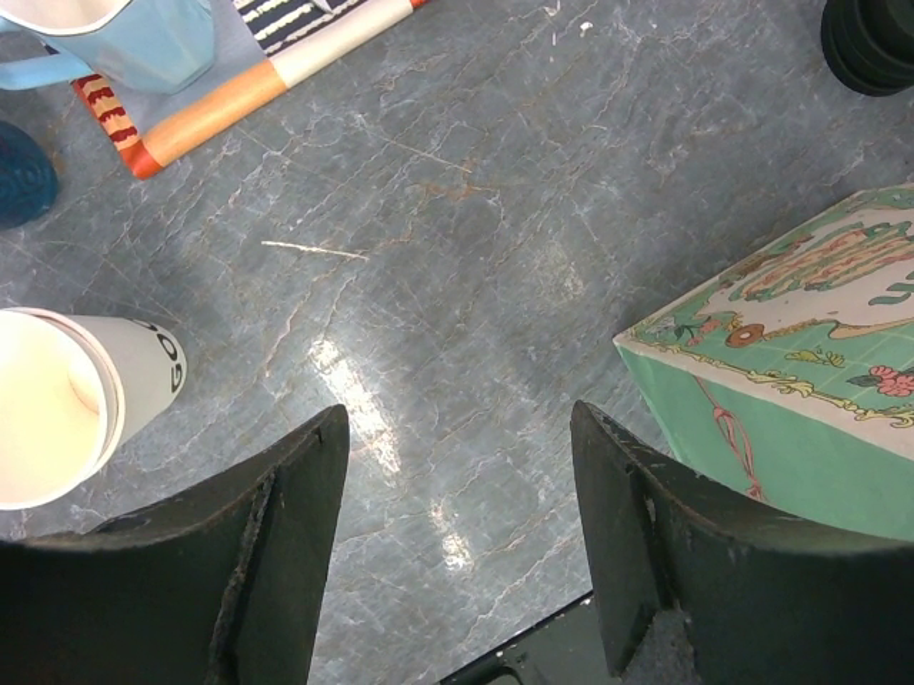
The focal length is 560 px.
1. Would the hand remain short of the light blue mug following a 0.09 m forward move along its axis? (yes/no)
Yes
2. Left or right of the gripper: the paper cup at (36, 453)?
Left
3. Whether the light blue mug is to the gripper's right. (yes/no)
No
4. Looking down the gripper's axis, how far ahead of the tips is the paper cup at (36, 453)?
0.039 m
